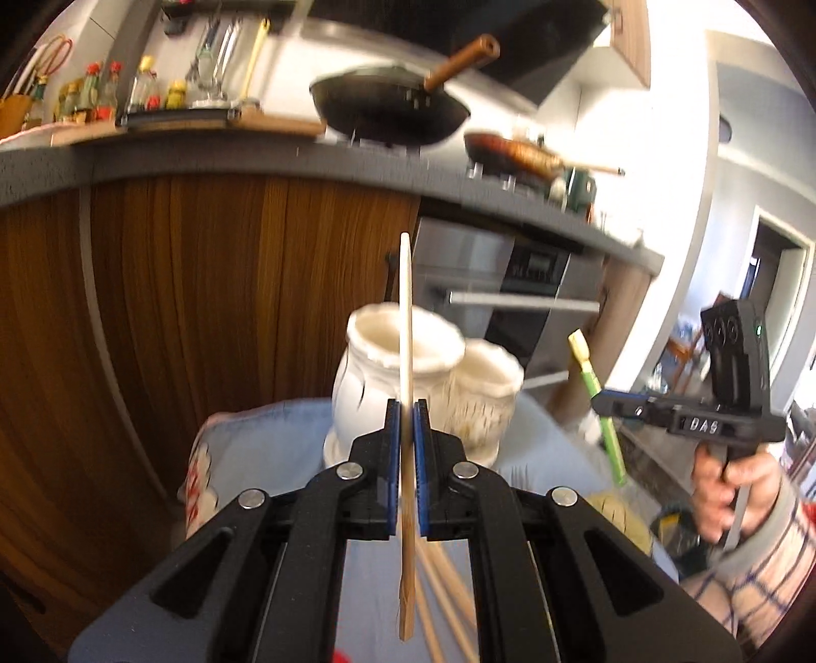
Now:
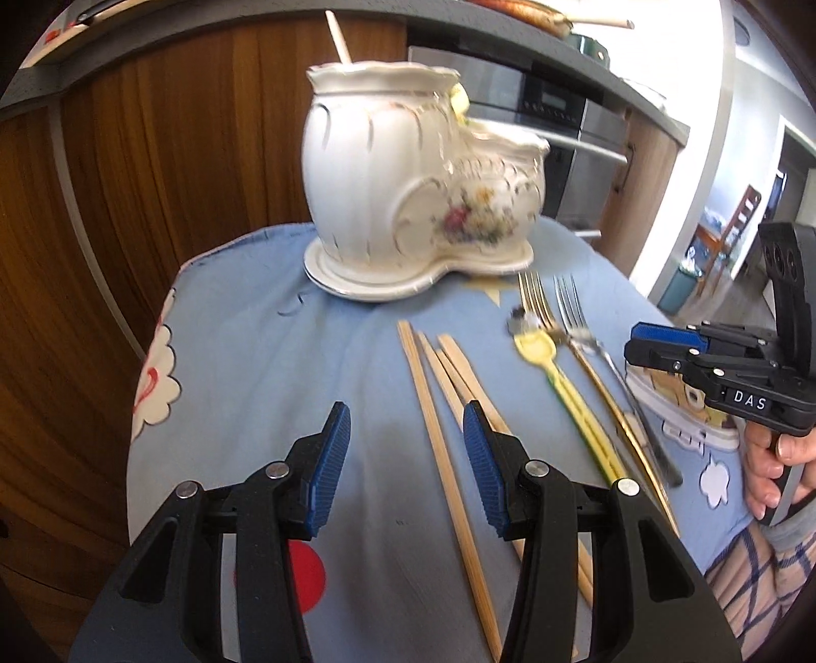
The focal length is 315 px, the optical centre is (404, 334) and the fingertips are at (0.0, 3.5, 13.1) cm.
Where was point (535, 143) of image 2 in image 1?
[512, 389]
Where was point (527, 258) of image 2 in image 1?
[493, 455]
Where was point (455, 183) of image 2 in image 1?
[447, 425]
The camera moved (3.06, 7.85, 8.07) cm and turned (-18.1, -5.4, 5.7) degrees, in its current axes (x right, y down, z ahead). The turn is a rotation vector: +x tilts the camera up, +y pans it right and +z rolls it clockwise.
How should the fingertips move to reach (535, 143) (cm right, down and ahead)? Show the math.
Match in image 1: (512, 389)
Lens distortion: too large to triangulate
Depth by eye ≈ 16.4 cm
Right of the camera ≈ 8.6 cm
Down from the camera ≈ -12.5 cm
From the fingertips = (right, down, depth) − fingertips = (8.6, -12.5, 16.4) − (0.0, 3.5, 13.1) = (8.6, -16.0, 3.3) cm
Between the fingers? no
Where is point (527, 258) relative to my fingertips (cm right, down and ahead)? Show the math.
Match in image 1: (493, 455)
Lens distortion: too large to triangulate
Depth by eye ≈ 23.8 cm
Right of the camera ≈ 10.0 cm
Down from the camera ≈ -6.2 cm
From the fingertips = (right, down, depth) − fingertips = (10.0, -6.2, 23.8) − (0.0, 3.5, 13.1) = (10.0, -9.7, 10.7) cm
Between the fingers? no
